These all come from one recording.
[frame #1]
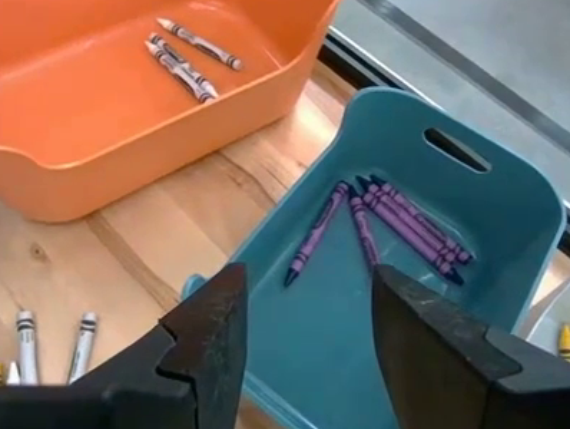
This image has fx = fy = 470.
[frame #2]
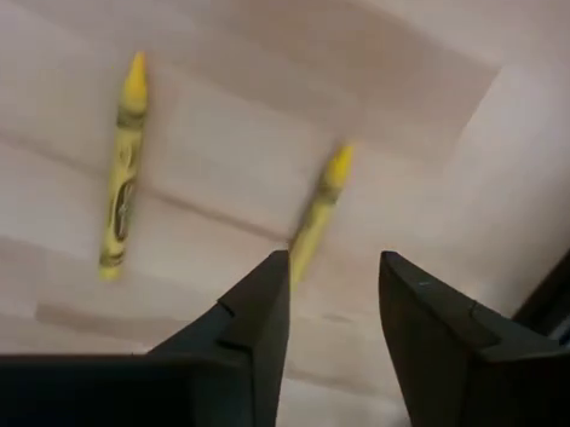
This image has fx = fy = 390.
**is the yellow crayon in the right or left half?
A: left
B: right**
A

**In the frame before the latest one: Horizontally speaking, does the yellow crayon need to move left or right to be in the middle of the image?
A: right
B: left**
B

